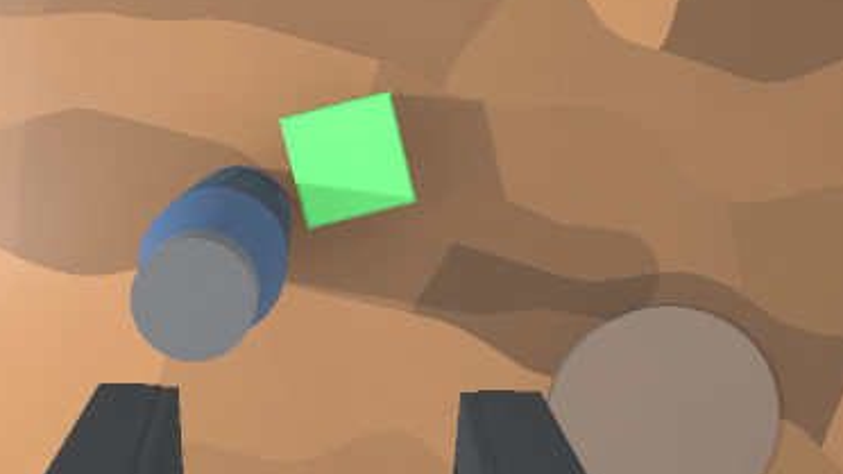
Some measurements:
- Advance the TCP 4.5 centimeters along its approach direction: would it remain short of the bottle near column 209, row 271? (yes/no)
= Yes
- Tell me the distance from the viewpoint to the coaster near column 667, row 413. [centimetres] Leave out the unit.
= 33.2
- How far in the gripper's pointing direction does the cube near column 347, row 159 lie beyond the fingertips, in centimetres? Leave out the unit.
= 19.0
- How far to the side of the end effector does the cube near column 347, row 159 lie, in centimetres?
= 0.8 right
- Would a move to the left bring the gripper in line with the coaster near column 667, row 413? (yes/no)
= No
